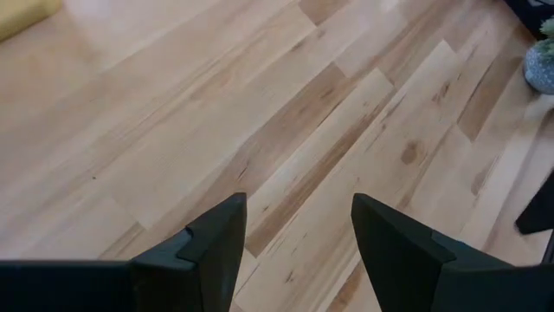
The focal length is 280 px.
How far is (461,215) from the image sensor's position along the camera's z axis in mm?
359

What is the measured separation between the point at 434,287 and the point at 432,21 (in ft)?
1.585

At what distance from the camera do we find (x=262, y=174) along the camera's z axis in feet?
0.930

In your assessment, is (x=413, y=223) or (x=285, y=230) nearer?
(x=413, y=223)

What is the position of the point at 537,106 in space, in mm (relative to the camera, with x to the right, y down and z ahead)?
(436, -89, 468)

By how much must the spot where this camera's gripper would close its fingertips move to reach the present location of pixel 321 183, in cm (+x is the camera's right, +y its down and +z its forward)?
(3.6, 0.7, 19.4)

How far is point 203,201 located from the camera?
0.259m

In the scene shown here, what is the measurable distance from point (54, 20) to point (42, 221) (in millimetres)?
178

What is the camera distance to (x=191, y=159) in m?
0.263

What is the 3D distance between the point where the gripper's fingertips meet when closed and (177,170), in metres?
0.180

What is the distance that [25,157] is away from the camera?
22.1 centimetres

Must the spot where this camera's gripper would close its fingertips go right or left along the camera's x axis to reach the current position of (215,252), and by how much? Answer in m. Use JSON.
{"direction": "left", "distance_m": 0.026}

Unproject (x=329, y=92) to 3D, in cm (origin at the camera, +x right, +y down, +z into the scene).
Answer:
(6.0, -7.9, 33.3)

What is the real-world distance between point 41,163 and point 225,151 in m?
0.149

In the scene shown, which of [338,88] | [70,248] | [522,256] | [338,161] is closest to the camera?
[70,248]

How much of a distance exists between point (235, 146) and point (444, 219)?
27.5 centimetres

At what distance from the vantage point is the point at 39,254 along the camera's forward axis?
0.211 m

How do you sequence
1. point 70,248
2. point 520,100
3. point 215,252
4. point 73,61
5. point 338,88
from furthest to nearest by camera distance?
point 520,100 → point 338,88 → point 73,61 → point 70,248 → point 215,252

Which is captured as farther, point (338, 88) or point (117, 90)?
point (338, 88)

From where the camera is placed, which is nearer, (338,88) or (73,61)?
(73,61)

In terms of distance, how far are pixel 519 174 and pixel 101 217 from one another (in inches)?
21.25

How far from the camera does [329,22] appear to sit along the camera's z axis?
358mm

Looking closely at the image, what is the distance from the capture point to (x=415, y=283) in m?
0.067

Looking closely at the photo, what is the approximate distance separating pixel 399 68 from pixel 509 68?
0.241 meters

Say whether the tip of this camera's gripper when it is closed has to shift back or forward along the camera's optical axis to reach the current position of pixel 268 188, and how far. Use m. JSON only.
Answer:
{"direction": "forward", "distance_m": 0.173}

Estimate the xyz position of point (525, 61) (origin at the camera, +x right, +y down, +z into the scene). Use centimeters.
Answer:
(41.3, -16.3, 46.5)

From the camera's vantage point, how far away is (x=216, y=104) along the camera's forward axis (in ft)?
0.930
